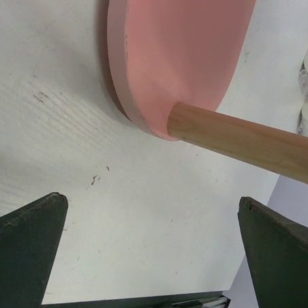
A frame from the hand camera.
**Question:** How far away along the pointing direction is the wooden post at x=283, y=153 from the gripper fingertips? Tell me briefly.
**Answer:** The gripper's remaining advance to be level with the wooden post at x=283, y=153 is 0.049 metres.

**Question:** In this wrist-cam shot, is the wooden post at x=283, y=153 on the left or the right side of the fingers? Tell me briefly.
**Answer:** Aligning the TCP with the wooden post at x=283, y=153 requires a shift to the right.

